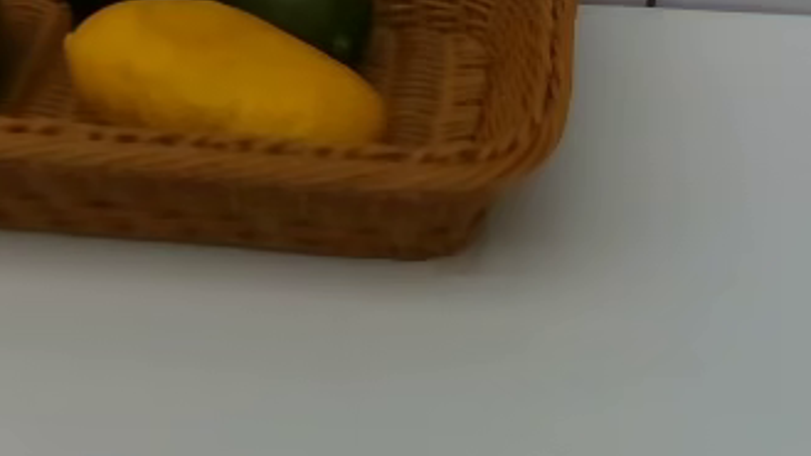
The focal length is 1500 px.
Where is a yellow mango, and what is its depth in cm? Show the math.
Pixel: (173, 65)
Edges: (66, 56), (364, 79)
Size in the image = sqrt((364 - 66)^2 + (79 - 56)^2) = 299 px
True size: about 11.0 cm
Distance from the camera = focal length * true size / size in the image = 1500 * 11.0 / 299 = 55.2 cm
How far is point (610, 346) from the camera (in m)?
0.538
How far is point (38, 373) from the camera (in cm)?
51.8
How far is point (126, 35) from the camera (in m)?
0.549
